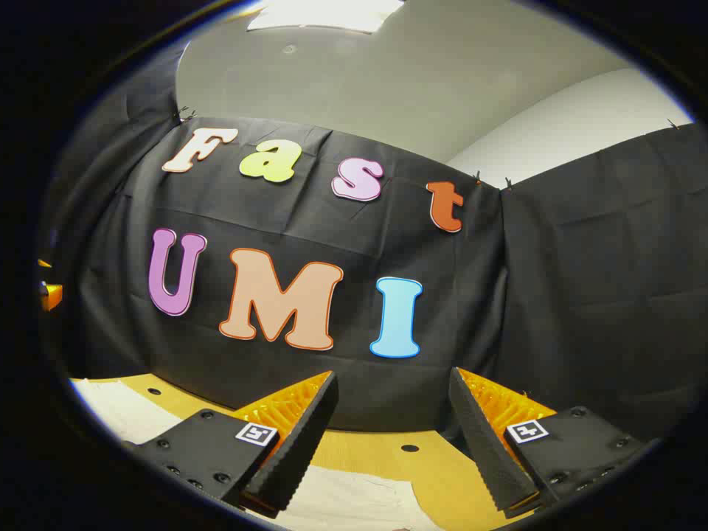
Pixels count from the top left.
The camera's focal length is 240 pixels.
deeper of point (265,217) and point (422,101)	point (422,101)
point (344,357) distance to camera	68.8 centimeters
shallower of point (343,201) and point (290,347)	point (290,347)
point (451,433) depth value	64.3 centimeters
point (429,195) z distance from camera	88.5 centimeters
